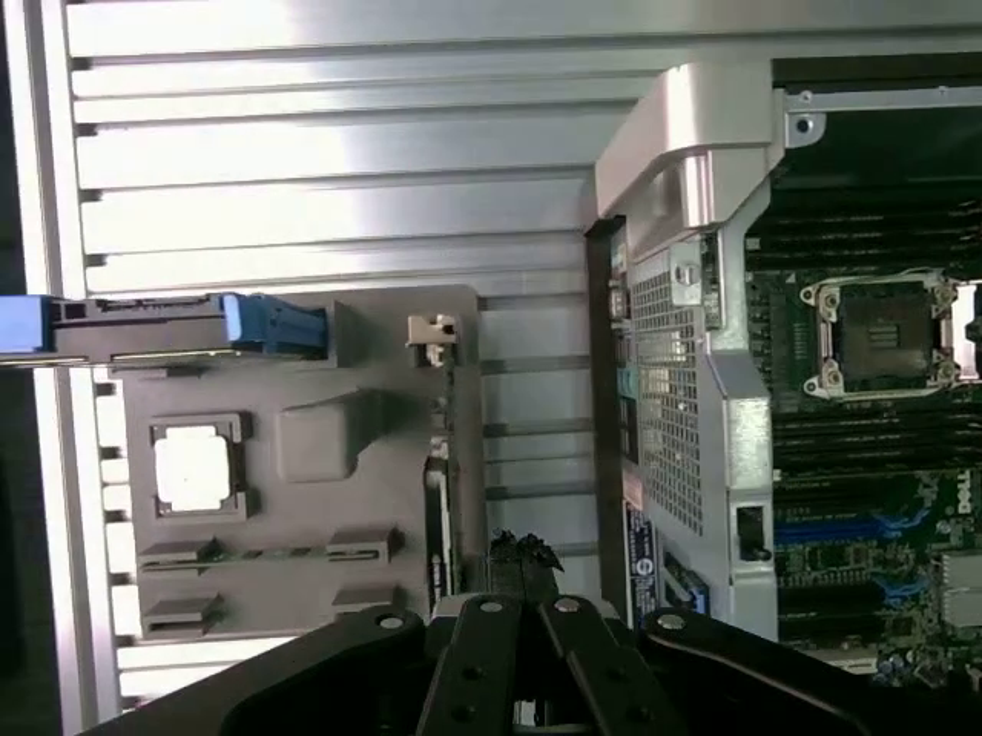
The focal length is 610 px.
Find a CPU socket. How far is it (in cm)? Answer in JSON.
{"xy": [887, 338], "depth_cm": 36.6}
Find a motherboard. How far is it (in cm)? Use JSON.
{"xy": [864, 299], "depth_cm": 36.5}
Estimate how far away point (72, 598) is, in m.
0.376
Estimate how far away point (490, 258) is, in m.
0.378
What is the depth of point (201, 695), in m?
0.079
